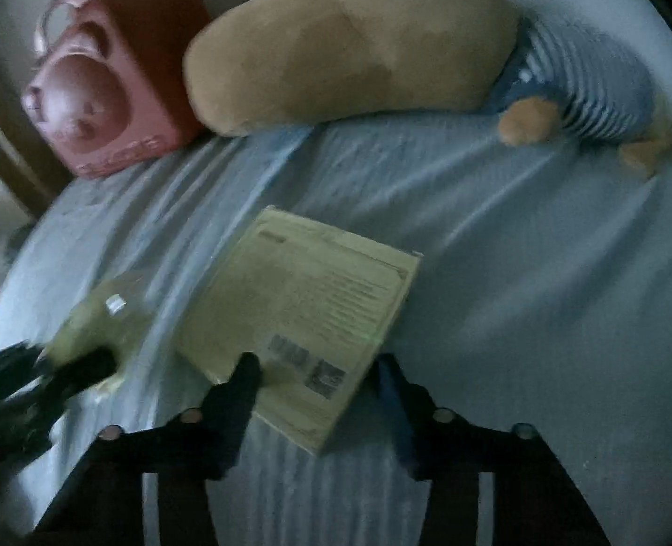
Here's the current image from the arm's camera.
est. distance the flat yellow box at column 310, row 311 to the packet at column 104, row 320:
11.4 cm
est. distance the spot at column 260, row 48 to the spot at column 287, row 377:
19.8 cm
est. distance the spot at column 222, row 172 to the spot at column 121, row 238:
12.7 cm
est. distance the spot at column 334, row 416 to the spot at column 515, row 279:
11.1 cm
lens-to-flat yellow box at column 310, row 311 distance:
13.0 cm
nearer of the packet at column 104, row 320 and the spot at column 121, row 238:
the packet at column 104, row 320
